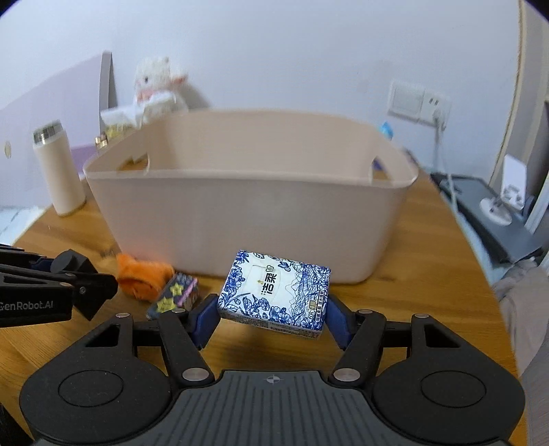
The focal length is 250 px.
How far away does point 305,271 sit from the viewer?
0.144 metres

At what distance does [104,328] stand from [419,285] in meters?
0.279

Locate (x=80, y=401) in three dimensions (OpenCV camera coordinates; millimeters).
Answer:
(-44, 37, 37)

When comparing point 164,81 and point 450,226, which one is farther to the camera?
point 164,81

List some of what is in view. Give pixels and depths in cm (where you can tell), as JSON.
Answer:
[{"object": "steel cap", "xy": [48, 132]}, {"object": "blue-and-white tissue pack", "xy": [276, 293], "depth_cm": 13.5}, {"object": "beige plastic basket", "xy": [254, 223], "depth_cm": 18.5}]

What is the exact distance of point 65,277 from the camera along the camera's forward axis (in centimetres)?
11.1

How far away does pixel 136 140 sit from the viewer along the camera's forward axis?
0.271 metres

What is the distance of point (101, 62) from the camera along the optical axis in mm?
486

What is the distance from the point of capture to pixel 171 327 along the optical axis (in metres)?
0.083

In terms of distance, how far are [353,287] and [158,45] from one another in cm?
74.6

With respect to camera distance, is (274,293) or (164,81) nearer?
(274,293)

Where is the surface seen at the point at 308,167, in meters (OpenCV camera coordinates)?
(0.053, -0.105, 0.354)

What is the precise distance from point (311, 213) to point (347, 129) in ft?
0.667

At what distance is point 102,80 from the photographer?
52.0 centimetres

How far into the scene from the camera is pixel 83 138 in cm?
60.4

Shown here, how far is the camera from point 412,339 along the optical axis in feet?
0.233

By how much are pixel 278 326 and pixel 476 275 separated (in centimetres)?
29.1
